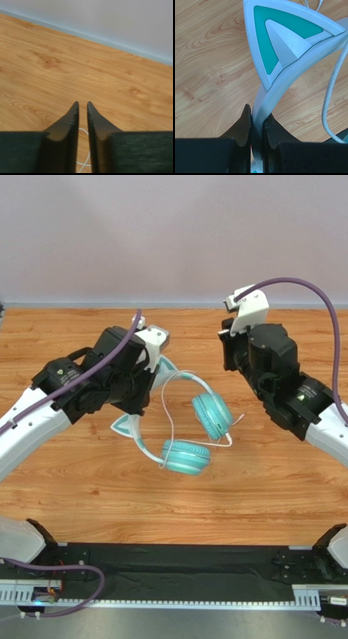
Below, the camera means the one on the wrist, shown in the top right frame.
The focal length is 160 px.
### If I drew a straight line from the pointed cat ear at (276, 39) to the pale headband at (291, 68), how long would it be? Give it in millimeters.
18 mm

### What's the z-distance of the pale headband at (291, 68) from the camera? Give it in millimeters.
89 mm

### How far from the camera would you say the pointed cat ear at (276, 39) is? Give it in millimeters.
85 mm

### Of pixel (289, 115) and pixel (282, 163), which lies nearer to the camera?
pixel (282, 163)

### More than 50 mm between the camera and pixel (318, 15)?
yes

### Measure pixel (282, 163) to pixel (327, 35), straight line. Give it in millimeters.
74 mm

